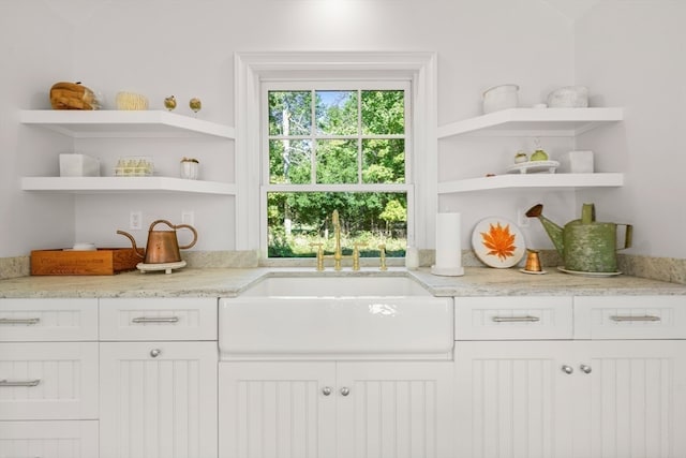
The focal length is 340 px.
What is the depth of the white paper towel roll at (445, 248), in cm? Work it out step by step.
Endpoints: (447, 212), (447, 276)
Physical span ≈ 33.9 cm
Span in the image = 276 − 212 = 64 px
Depth = focal length × physical span / span in the image = 340 × 33.9 / 64 = 180.1 cm
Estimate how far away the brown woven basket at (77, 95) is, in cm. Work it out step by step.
Endpoints: (49, 99), (98, 99)
Physical span ≈ 26.1 cm
Span in the image = 98 − 49 = 49 px
Depth = focal length × physical span / span in the image = 340 × 26.1 / 49 = 181.1 cm
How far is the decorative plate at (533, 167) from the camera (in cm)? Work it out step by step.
Endpoints: (508, 167), (559, 166)
Physical span ≈ 28.1 cm
Span in the image = √((559 − 508)² + (167 − 166)²) = 51 px
Depth = focal length × physical span / span in the image = 340 × 28.1 / 51 = 187.3 cm
